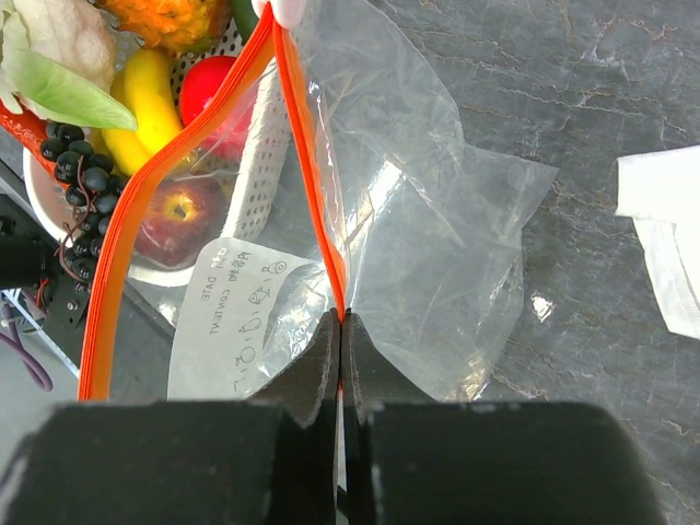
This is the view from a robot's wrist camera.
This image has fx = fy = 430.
extra camera distance the spot at pixel (x=124, y=298) compared to the spot at pixel (x=224, y=212): 15.8 centimetres.
far object the spot at pixel (x=31, y=178) vs the spot at pixel (x=486, y=97): The spot at pixel (x=31, y=178).
the white sheet seen at (x=662, y=230) depth (from camera): 27.9 centimetres.
distance camera to the spot at pixel (x=596, y=85): 29.2 centimetres.
line length the spot at pixel (x=224, y=212) to the white sheet seen at (x=662, y=230): 30.2 centimetres.
the spot at pixel (x=147, y=85) range from camera: 32.8 centimetres.
depth to the spot at pixel (x=570, y=338): 31.1 centimetres.
